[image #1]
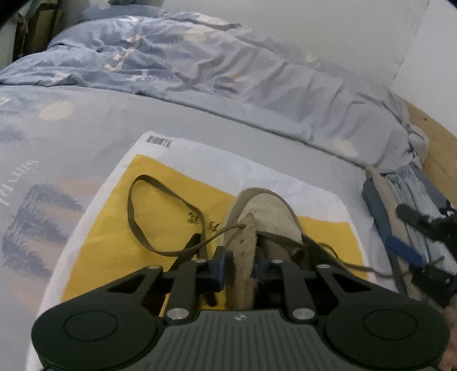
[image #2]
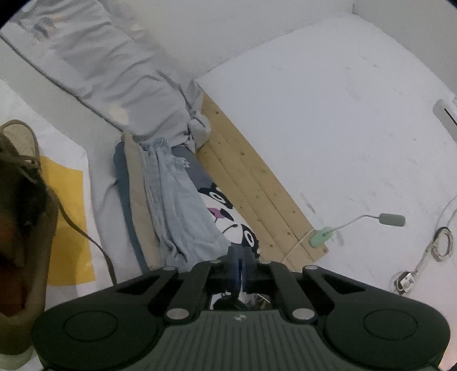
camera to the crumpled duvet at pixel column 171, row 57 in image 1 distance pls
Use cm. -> ~55.8 cm
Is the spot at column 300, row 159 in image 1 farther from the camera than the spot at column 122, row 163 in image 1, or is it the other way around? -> the spot at column 300, row 159 in image 1
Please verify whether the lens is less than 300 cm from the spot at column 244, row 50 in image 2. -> yes
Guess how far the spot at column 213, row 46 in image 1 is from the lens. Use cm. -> ~60.6 cm
